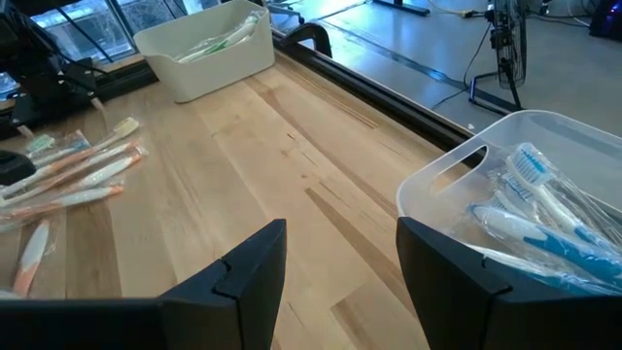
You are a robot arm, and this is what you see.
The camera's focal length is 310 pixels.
Per the wrist feed, pointing the jaws at the toothbrush seen at (35,247) needs a move down.
The gripper's remaining advance to be level with the toothbrush seen at (35,247) is 0.163 m.
Relative to the jaws, the side-to-side position of the toothbrush seen at (35,247) is 0.288 m left.
